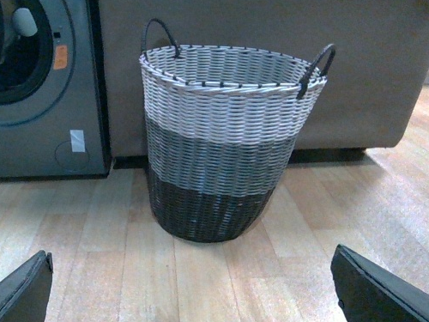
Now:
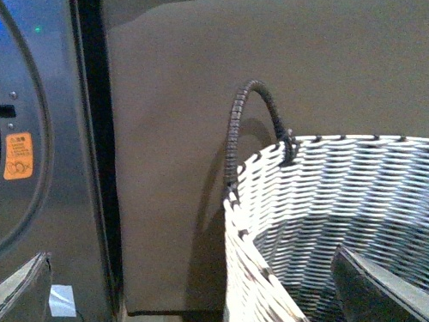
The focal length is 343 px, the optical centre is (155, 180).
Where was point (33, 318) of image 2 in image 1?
on the gripper
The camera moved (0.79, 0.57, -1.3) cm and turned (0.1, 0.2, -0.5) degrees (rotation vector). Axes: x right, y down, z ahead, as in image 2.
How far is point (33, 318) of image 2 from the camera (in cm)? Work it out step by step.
In image 1: it moves with the camera, so can't triangulate
Depth ≈ 9.0 cm
